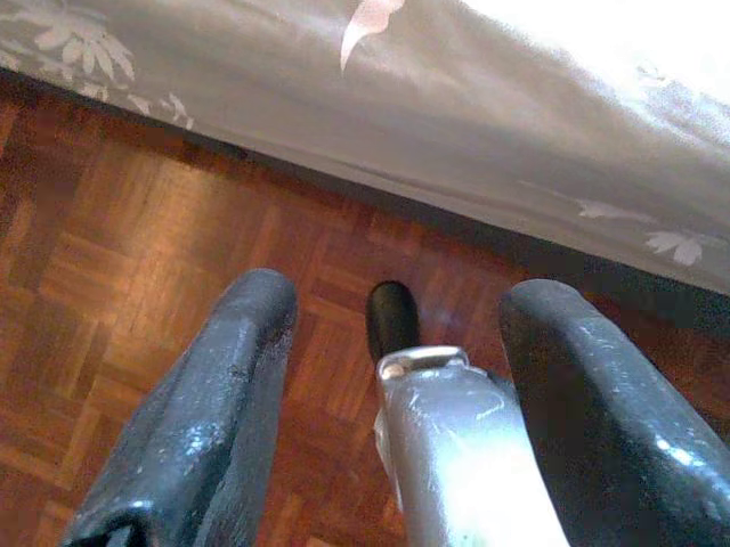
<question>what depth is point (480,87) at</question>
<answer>25.2 centimetres</answer>
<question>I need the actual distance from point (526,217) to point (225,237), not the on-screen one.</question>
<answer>45.3 centimetres</answer>
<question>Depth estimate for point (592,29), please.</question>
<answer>22.4 centimetres</answer>
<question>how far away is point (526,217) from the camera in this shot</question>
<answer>36.9 centimetres</answer>
